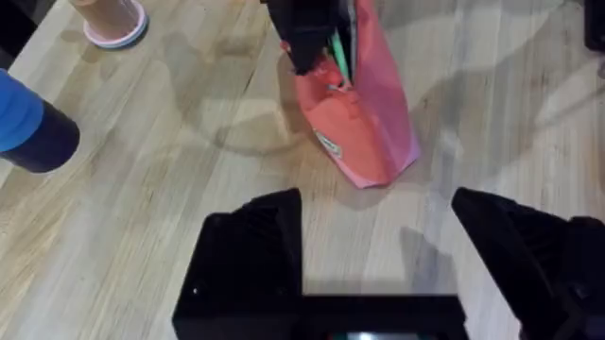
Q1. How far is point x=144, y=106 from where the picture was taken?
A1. 16.5 in

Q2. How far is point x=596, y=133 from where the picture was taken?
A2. 14.7 in

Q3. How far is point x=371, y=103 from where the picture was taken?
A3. 11.5 in

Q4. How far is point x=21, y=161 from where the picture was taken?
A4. 14.3 in

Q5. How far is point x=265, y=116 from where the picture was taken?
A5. 15.9 in

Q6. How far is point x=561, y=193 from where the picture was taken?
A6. 13.8 in

